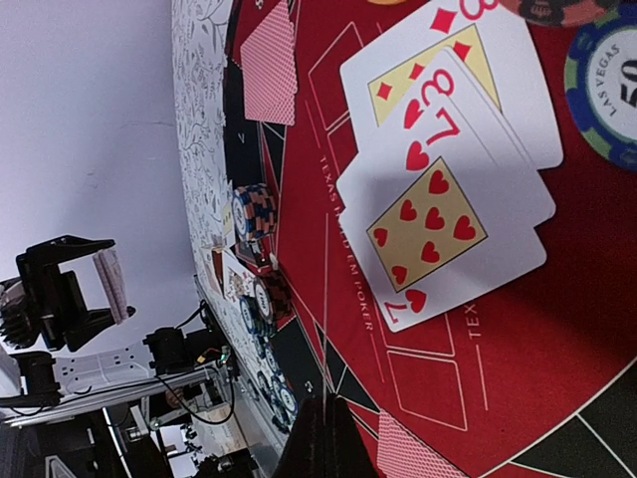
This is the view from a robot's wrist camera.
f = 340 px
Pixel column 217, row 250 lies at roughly 396 mm from the camera.
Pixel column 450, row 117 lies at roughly 100 mm from the camera.
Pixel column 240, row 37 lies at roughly 237 mm from the camera.
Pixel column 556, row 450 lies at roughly 81 mm from the camera.
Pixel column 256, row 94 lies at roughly 228 mm from the camera.
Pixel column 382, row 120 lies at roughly 128 mm from the camera.
